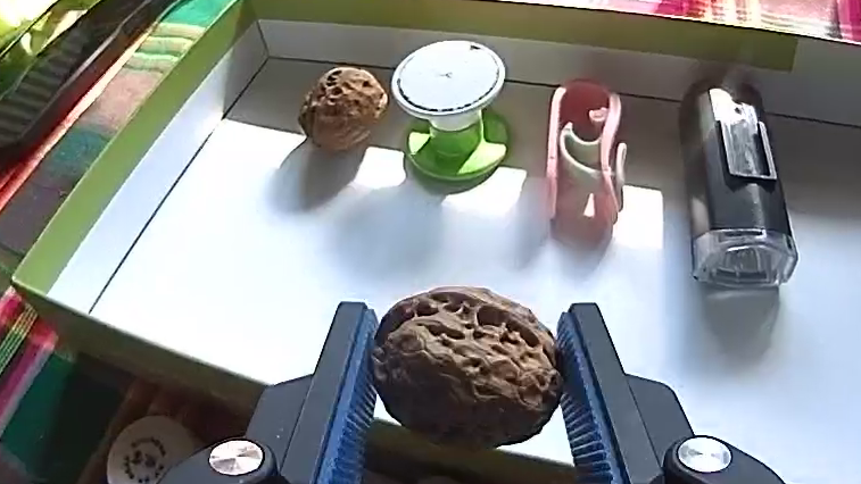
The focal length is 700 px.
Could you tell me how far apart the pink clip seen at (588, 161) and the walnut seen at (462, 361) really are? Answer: 11.6 cm.
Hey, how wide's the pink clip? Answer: 2.3 cm.
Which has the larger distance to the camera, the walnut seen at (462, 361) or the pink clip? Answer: The pink clip.
